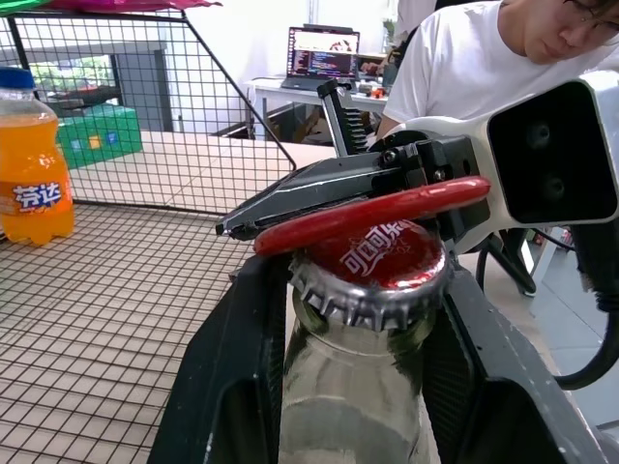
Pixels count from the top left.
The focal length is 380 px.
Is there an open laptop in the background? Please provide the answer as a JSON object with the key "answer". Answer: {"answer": "yes"}
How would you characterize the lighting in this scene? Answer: Bright indoor lighting
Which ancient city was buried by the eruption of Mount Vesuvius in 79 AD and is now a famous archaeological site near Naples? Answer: Pompeii
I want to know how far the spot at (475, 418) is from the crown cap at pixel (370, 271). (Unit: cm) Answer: 2.9 cm.
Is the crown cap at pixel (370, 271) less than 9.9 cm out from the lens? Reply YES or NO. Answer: YES.
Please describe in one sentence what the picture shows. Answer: A black gripper is positioned around a capped glass bottle with a red object resting against its cap, while a bottle of orange drink, a black wire grid and a person in a white shirt are visible nearby.
